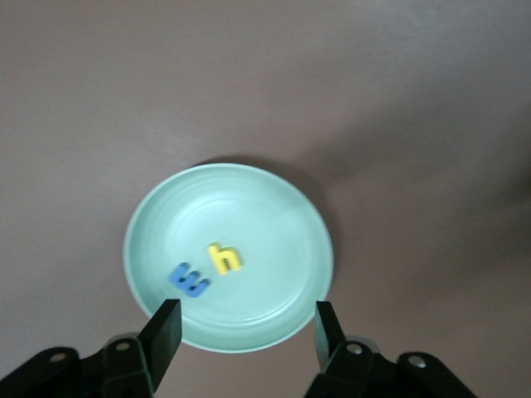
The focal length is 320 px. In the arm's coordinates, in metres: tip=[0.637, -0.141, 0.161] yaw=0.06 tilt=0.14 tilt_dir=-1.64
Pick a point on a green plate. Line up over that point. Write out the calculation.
Green plate: at (274, 207)
Going straight down, the gripper lands at: (260, 228)
Gap right in the picture ≈ 0.014 m
Gap up in the picture ≈ 0.021 m
Picture right, in the arm's axes = (cos(yaw), sin(yaw)) = (cos(0.06), sin(0.06)) = (0.998, 0.060)
Picture up, in the arm's axes = (-sin(yaw), cos(yaw)) = (-0.060, 0.998)
Move = gap right × picture right + gap up × picture up = 0.014 × (0.998, 0.060) + 0.021 × (-0.060, 0.998) = (0.013, 0.022) m
Target = tip + move = (0.637, -0.141) + (0.013, 0.022) = (0.650, -0.119) m
Length of the move = √(0.013² + 0.022²) = 0.026 m
Already lined up (within 0.02 m)? 0.026 ≥ 0.02, so no
